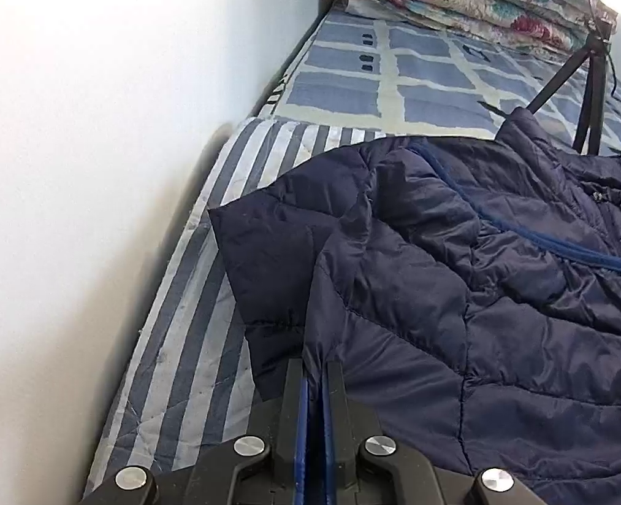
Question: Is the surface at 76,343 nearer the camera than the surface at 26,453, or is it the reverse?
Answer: surface at 26,453

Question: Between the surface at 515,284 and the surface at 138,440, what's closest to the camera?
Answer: surface at 138,440

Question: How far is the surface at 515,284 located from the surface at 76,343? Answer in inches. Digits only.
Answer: 9.2

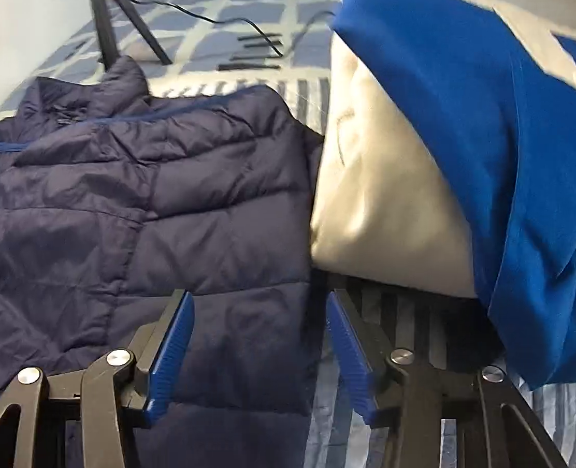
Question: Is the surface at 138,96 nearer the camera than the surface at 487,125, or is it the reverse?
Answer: surface at 487,125

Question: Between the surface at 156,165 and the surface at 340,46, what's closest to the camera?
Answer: surface at 340,46

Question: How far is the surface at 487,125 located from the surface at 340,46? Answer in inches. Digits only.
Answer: 4.5

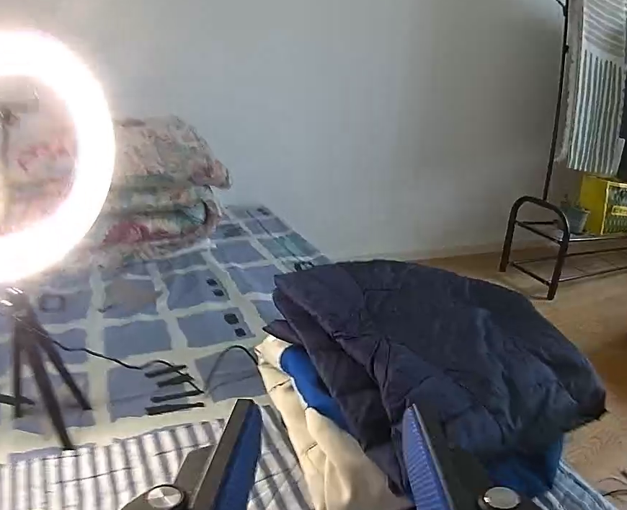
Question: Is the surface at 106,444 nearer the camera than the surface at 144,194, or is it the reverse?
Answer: surface at 106,444

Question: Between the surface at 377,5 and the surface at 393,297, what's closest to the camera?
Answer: surface at 393,297

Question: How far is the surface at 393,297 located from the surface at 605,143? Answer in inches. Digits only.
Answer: 66.0

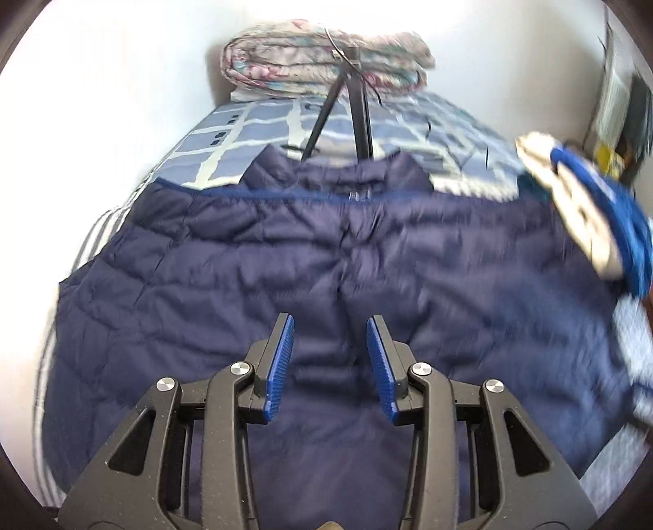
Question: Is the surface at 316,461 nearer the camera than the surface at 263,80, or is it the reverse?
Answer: surface at 316,461

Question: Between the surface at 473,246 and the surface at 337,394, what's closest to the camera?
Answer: surface at 337,394

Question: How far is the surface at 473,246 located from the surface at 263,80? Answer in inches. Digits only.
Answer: 28.8

